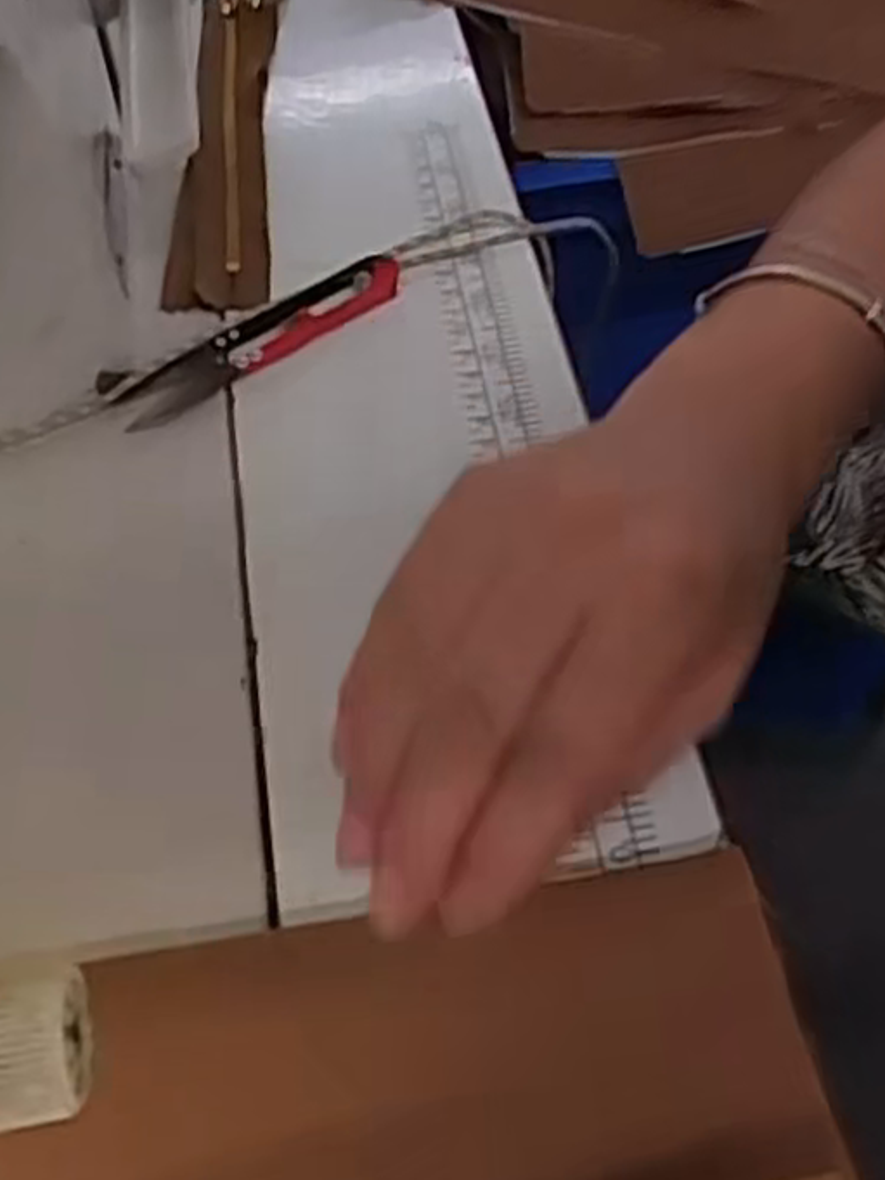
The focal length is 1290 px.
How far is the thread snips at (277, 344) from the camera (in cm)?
43.2
